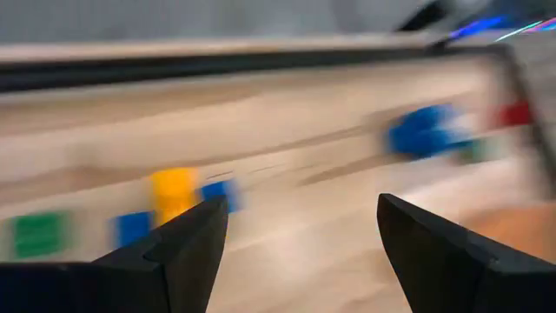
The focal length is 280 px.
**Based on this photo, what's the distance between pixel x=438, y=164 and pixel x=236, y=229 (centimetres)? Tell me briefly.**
Estimated: 30.1 centimeters.

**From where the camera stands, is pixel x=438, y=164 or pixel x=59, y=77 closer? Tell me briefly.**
Looks like pixel x=59, y=77.

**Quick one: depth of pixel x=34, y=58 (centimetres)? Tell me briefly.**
24.7 centimeters from the camera.

